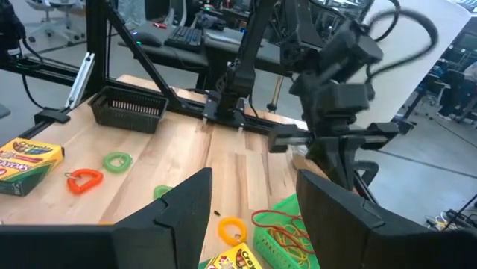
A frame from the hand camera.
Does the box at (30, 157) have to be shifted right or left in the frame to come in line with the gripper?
right

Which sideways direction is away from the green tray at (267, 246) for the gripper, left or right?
left

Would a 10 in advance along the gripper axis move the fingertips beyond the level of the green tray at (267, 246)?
yes

